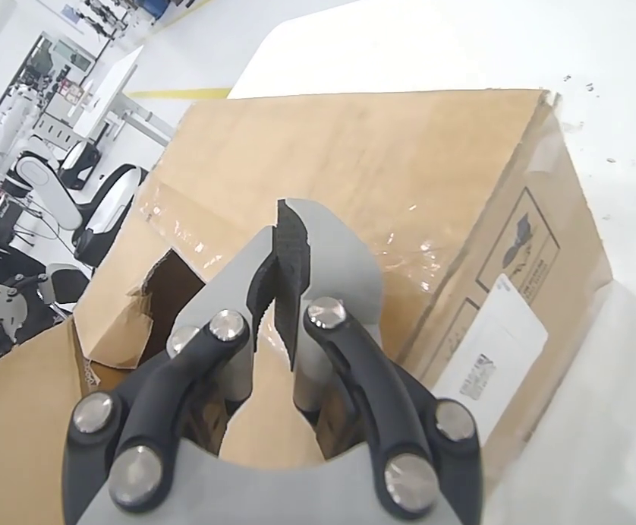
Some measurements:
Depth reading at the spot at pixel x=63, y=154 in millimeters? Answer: about 3551 millimeters
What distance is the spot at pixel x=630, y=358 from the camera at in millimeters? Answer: about 196 millimeters
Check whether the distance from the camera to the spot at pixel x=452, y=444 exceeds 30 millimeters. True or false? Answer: true
